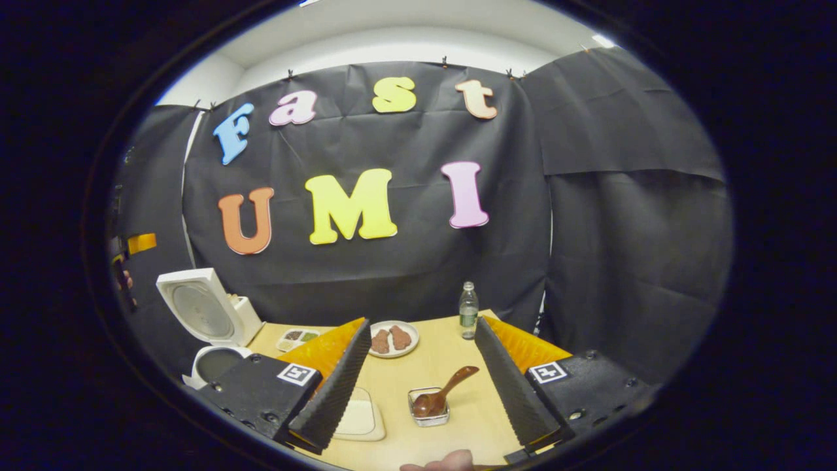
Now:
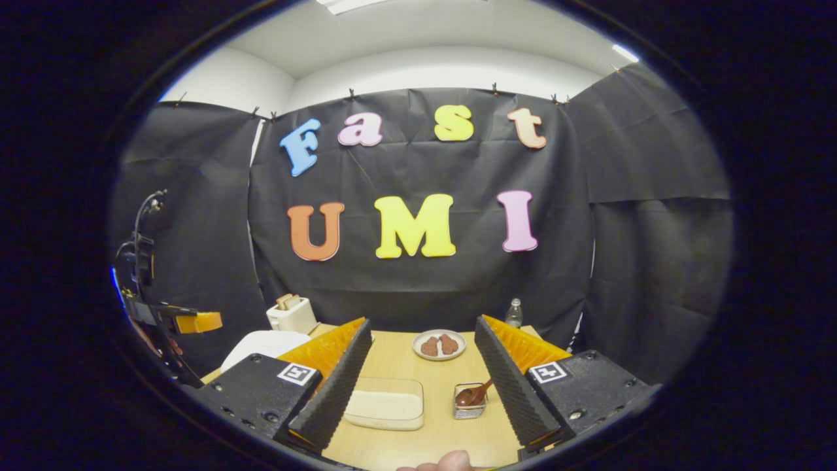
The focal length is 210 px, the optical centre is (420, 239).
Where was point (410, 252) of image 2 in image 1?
[347, 235]
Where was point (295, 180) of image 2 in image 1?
[226, 168]
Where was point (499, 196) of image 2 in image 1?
[444, 168]
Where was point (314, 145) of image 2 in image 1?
[245, 130]
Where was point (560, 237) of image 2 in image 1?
[513, 211]
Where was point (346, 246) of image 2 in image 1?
[278, 234]
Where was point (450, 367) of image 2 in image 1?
[404, 366]
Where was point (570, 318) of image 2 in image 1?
[532, 298]
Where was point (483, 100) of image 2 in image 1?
[430, 72]
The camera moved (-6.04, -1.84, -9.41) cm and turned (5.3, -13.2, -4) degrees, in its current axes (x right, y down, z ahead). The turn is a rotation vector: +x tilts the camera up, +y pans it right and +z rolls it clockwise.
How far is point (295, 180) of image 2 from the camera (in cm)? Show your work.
Same point in image 1: (226, 168)
Lens distortion: too large to triangulate
Estimated depth ~ 89.3 cm
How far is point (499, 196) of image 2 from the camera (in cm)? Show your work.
Same point in image 1: (444, 168)
Lens distortion: too large to triangulate
Estimated depth ~ 88.6 cm
